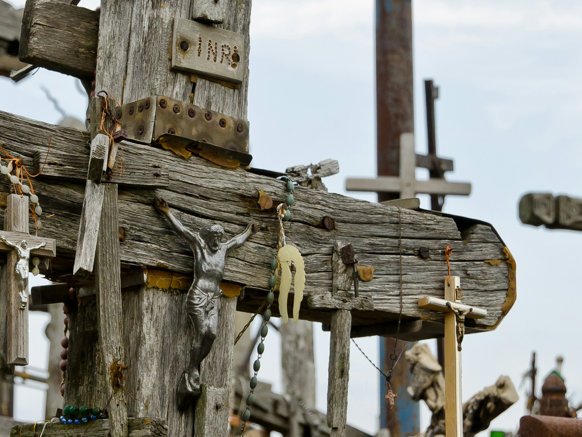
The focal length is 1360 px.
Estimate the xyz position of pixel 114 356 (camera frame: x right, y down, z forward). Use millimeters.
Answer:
(-512, 402, 3927)

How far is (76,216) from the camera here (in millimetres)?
4026

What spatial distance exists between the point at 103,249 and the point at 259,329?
2.08 feet

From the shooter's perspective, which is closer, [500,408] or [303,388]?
[500,408]

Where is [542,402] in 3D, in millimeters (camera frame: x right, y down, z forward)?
(1621, 1186, 8986)

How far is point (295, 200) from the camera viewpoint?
177 inches

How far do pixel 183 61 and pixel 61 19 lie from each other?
424 millimetres

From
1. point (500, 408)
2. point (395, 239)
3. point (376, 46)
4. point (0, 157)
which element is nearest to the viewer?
point (0, 157)

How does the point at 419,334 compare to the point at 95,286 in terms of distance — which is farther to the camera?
the point at 419,334

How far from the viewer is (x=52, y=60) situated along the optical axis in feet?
13.8

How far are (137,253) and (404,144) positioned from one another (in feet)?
26.3

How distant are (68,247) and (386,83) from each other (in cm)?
885

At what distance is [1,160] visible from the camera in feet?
12.6

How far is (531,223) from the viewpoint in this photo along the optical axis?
37.8 ft

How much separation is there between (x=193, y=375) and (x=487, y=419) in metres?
5.12

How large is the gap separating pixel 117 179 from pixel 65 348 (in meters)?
0.58

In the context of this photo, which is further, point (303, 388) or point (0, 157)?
point (303, 388)

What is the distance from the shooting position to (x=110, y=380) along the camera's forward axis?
3906mm

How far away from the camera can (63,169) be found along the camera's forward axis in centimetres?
401

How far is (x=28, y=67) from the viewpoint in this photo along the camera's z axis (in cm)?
443

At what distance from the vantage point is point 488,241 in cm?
489

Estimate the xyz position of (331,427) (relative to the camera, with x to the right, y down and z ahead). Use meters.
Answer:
(0.13, 0.65, 4.29)

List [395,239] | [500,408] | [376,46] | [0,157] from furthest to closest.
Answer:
[376,46]
[500,408]
[395,239]
[0,157]
